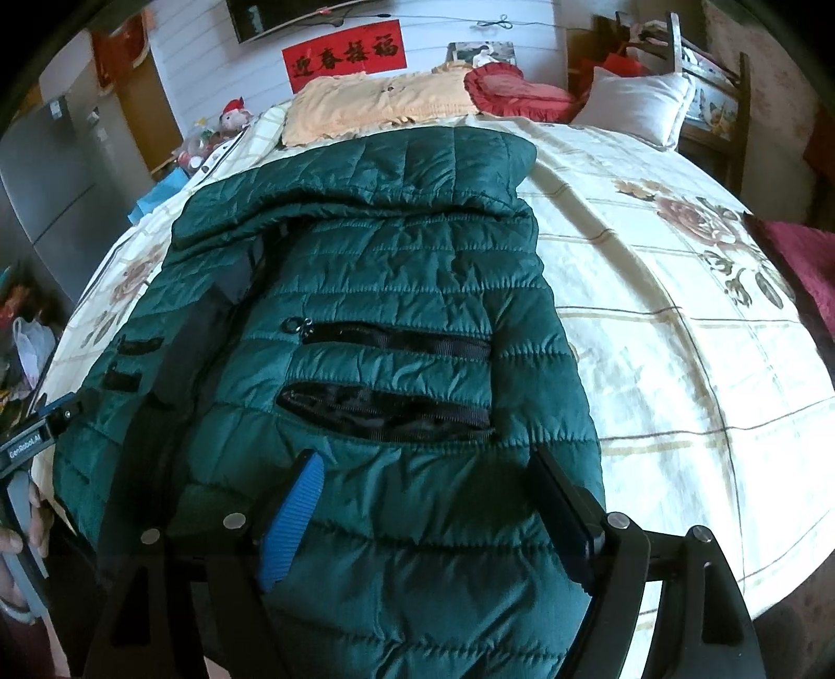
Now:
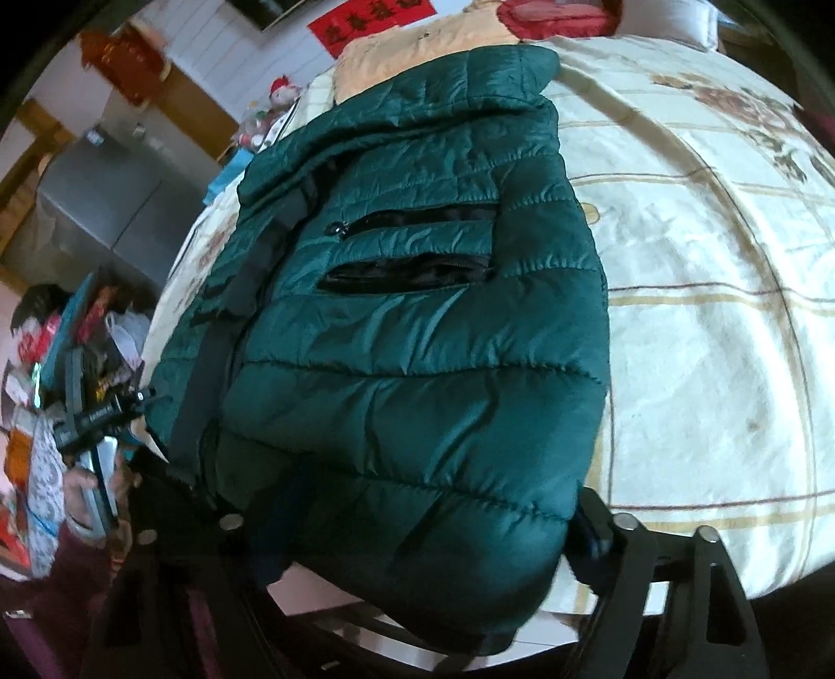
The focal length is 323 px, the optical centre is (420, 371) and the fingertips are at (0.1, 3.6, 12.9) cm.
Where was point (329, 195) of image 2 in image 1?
[280, 268]
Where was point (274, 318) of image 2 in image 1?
[224, 431]
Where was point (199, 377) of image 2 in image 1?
[126, 476]
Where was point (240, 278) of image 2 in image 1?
[174, 354]
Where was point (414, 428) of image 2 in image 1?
[452, 609]
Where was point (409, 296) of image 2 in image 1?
[407, 451]
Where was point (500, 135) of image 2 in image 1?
[486, 246]
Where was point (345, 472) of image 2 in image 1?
[362, 638]
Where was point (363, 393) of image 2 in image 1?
[369, 560]
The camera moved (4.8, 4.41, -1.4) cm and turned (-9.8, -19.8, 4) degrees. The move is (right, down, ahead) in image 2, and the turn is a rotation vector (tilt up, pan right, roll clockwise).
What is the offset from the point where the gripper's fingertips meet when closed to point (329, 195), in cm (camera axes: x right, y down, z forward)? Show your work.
In image 1: (280, 268)
Lens distortion: large, but it has little effect on this depth
With the camera's turn undone = (280, 268) rotated by (9.8, 19.8, -4) degrees = (386, 221)
Parallax in x = 386 − 329 = 57 px
Pixels from centre = 386 − 420 = -34 px
Depth = (focal length × move right − pixels from centre × move ahead) ÷ parallax = (323 × 4.8 − (-34) × (-1.4)) ÷ 57 = (1550.4 − 47.6) ÷ 57 = 1502.8 ÷ 57 = 26.4 cm
Right of the camera ≈ -8.6 cm
Down from the camera ≈ -16.7 cm
Offset = (right, down, depth) − fingertips = (-8.6, -16.7, 26.4) − (0.1, 3.6, 12.9) = (-8.7, -20.3, 13.5) cm
Would closing now pinch that exact spot? no
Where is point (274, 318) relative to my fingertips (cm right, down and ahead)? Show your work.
In image 1: (224, 431)
Lens distortion: too large to triangulate
Estimated depth ≈ 18.9 cm
Right of the camera ≈ -9.3 cm
Down from the camera ≈ -3.4 cm
Offset = (right, down, depth) − fingertips = (-9.3, -3.4, 18.9) − (0.1, 3.6, 12.9) = (-9.4, -7.0, 6.0) cm
Would closing now pinch that exact spot? no
